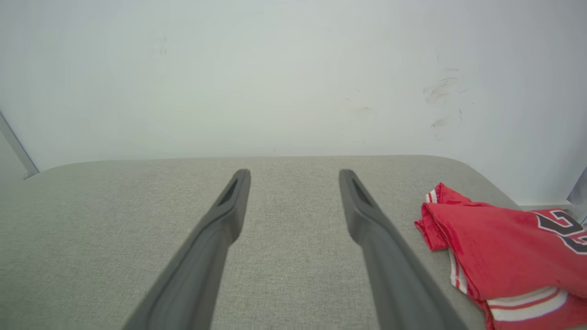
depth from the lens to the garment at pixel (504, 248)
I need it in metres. 0.233 m
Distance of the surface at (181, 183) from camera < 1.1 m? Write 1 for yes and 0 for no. 1
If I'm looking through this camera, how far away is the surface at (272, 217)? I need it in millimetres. 340 mm
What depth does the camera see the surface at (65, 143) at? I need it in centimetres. 77.4 cm
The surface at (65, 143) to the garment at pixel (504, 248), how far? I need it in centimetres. 119.1 cm
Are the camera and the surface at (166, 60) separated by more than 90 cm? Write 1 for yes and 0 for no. 0
